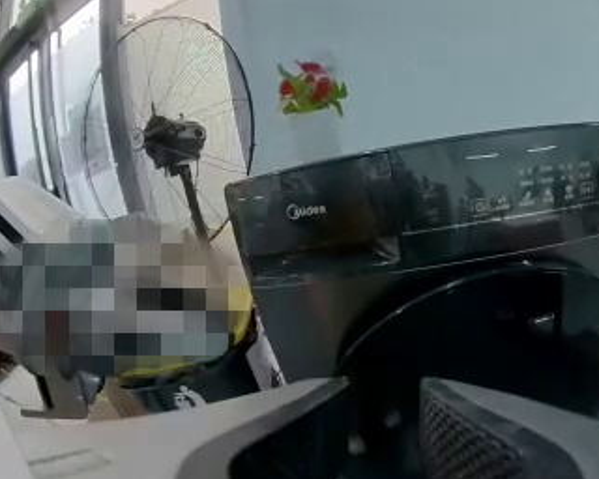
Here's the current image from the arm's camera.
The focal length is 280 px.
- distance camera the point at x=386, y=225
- Around 11.4 in.
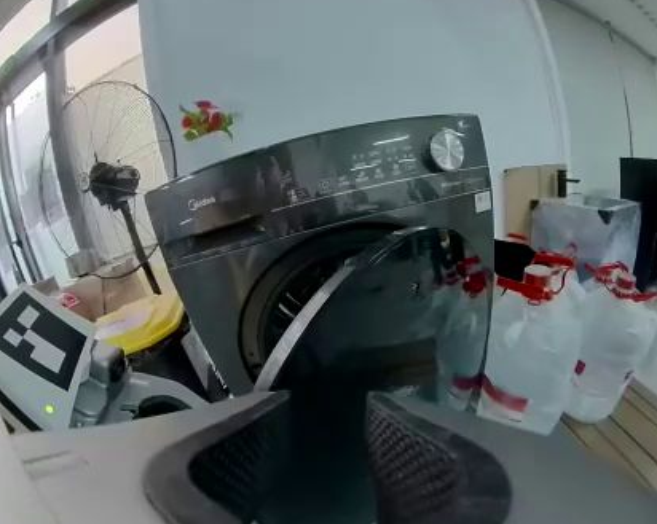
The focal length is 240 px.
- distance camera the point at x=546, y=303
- Around 15.7 in.
